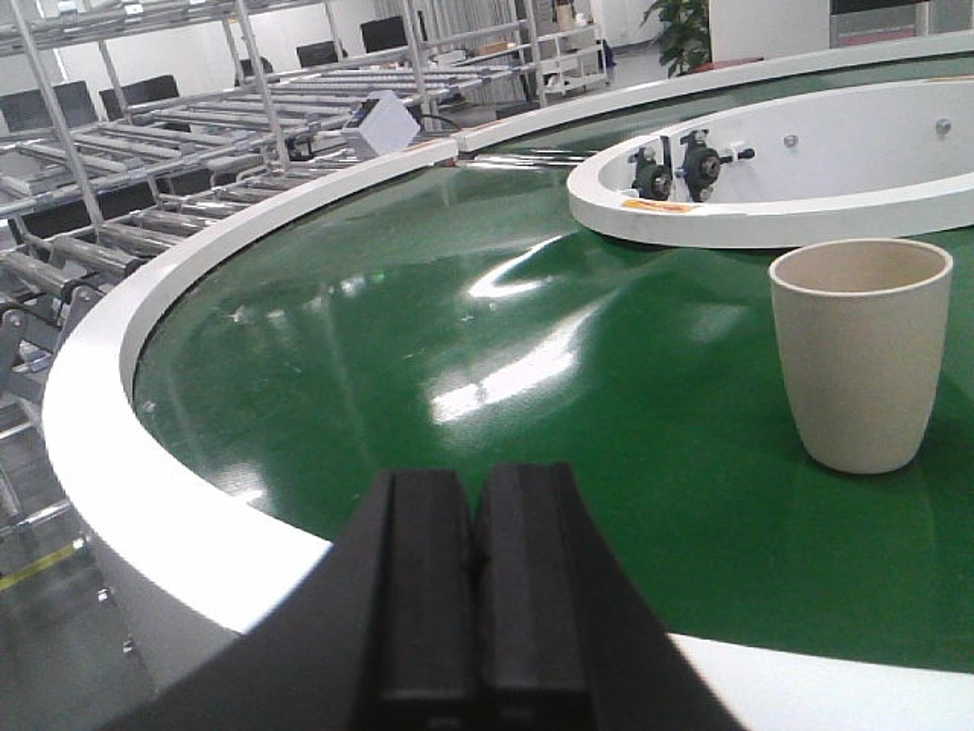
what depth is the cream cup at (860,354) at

33.9 cm.

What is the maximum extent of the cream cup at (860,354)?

11.8 cm.

